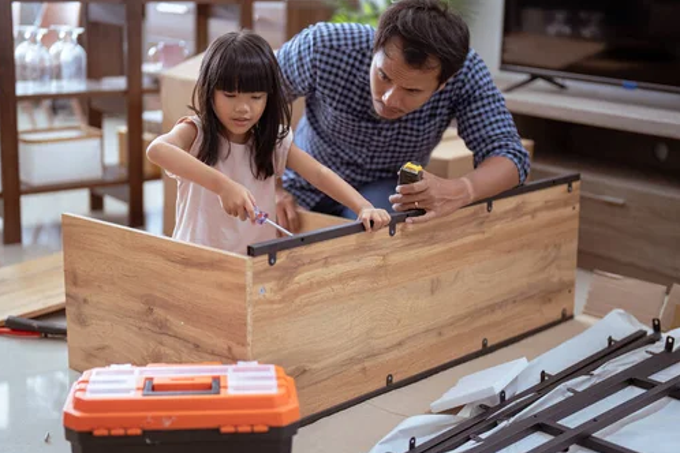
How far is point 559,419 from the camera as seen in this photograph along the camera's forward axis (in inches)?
76.2

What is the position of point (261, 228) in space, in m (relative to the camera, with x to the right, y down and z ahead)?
(-0.17, 0.00, 2.24)

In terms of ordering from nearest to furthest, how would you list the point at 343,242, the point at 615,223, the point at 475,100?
the point at 343,242 → the point at 475,100 → the point at 615,223

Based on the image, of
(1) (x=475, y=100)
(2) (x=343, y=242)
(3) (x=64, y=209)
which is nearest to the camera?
(2) (x=343, y=242)

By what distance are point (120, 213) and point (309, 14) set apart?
1078 millimetres

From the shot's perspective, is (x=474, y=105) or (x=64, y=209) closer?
(x=474, y=105)

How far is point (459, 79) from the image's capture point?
7.94 ft

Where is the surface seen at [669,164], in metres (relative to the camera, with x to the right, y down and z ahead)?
(1.09, -0.20, 3.35)

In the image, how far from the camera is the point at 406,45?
6.94 ft

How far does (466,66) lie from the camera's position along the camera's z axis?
2.41 meters

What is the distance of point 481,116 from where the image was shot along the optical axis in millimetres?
2421

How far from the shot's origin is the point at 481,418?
1.95 meters

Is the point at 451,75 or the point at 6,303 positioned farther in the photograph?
the point at 6,303

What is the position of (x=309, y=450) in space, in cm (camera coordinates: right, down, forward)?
(-6, 42, 188)

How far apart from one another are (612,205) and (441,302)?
41.5 inches

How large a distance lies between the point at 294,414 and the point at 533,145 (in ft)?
6.26

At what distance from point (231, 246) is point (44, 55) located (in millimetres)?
1498

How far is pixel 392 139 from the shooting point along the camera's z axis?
8.25ft

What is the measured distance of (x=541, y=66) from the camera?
3.48 meters

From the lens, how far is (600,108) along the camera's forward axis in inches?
123

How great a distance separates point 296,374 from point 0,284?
44.6 inches

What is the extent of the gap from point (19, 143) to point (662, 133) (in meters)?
2.02

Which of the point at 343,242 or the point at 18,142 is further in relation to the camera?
the point at 18,142
